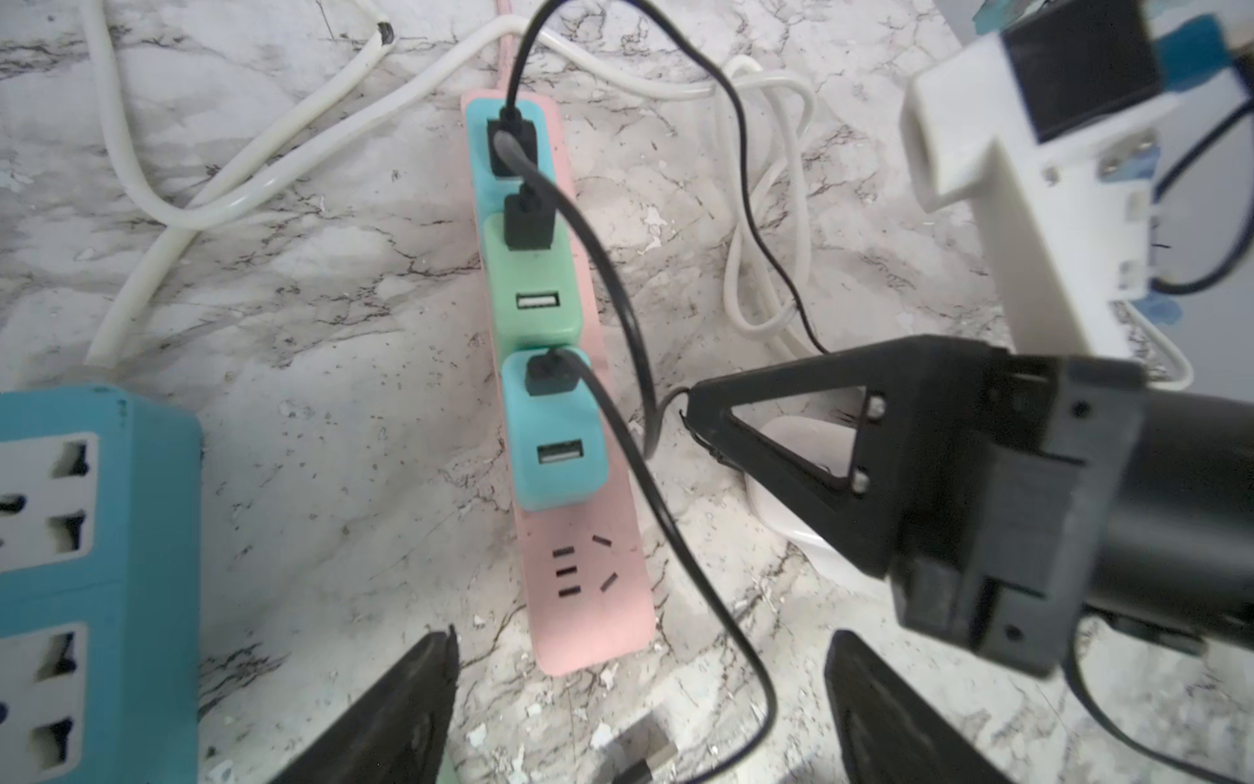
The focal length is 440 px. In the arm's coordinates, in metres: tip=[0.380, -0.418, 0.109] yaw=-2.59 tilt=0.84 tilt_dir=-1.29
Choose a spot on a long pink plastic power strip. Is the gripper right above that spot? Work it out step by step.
Long pink plastic power strip: pixel (583, 611)
Spot straight below the gripper: (582, 615)
Gap right in the picture ≈ 0.000 m
Gap up in the picture ≈ 0.001 m
Picture right, in the arm's axes = (cos(yaw), sin(yaw)) = (cos(-2.59), sin(-2.59)) = (-0.852, -0.524)
Picture up, in the arm's axes = (-sin(yaw), cos(yaw)) = (0.524, -0.852)
Move = gap right · picture right + gap up · picture up = 0.000 · (-0.852, -0.524) + 0.001 · (0.524, -0.852) = (0.001, -0.001) m
New position = tip + move = (0.380, -0.418) + (0.001, -0.001) = (0.381, -0.419) m
Distance to move = √(0.001² + (-0.001)²) = 0.001 m
Lined up (within 0.02 m)? 0.001 < 0.02, so yes
